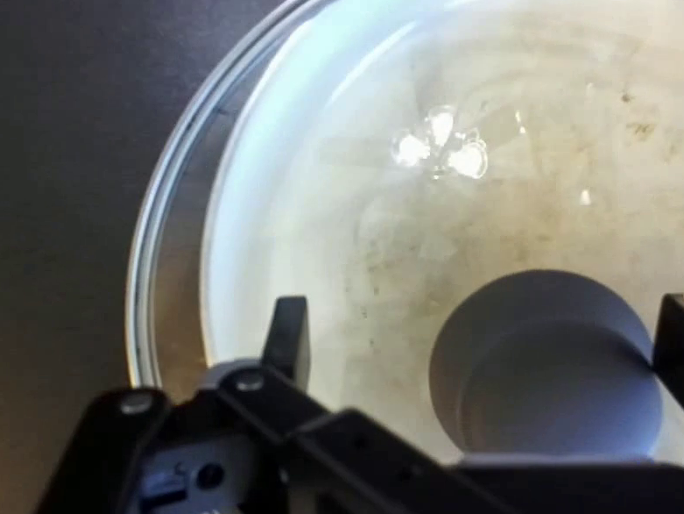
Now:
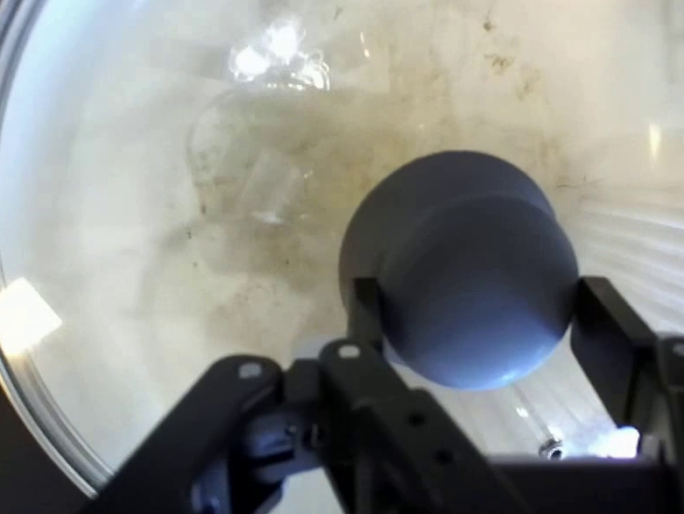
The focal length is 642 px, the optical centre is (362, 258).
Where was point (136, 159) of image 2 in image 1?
[322, 246]
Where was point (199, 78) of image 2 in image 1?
[365, 175]
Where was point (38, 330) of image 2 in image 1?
hidden
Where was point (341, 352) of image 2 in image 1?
on the gripper
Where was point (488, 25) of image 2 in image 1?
[626, 97]
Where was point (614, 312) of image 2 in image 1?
on the gripper
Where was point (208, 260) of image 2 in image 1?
[381, 337]
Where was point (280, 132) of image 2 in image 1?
[445, 211]
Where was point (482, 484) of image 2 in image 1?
on the gripper
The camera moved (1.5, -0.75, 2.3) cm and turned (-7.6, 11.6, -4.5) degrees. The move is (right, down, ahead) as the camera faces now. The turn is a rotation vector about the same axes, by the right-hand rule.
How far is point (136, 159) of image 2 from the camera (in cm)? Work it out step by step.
Same point in image 1: (322, 246)
Lens distortion: small
Without the rotation = (322, 246) rotated by (7.6, -11.6, 4.5) degrees = (191, 149)
Shift in x = 191 - 136 = 55 px
Pixels from centre = 191 - 362 = -171 px
Depth = (focal length × move right - pixels from centre × move ahead) / shift = (642 × 1.5 - (-171) × 2.3) / 55 = (963 - (-393.3)) / 55 = 1356.3 / 55 = 24.7 cm
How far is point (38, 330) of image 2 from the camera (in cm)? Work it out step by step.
Same point in image 1: hidden, so can't triangulate
Depth ≈ 24.4 cm
